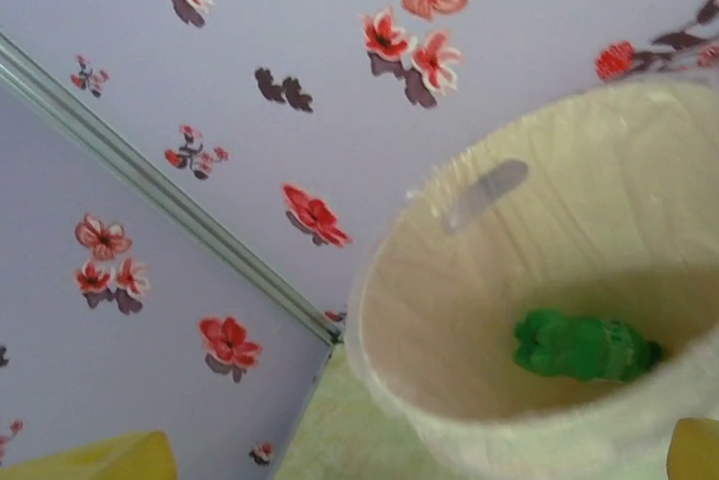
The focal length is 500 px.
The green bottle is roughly 5.7 cm across.
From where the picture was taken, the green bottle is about 42.5 cm away.
